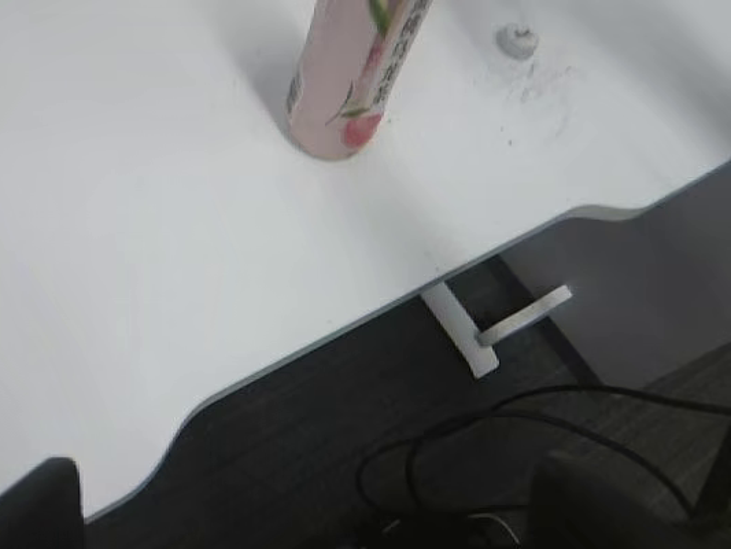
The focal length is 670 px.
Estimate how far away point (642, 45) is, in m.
0.451
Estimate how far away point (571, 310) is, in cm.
99.9
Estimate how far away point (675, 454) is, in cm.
105.1
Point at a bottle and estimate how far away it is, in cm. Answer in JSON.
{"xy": [357, 47], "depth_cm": 30.0}
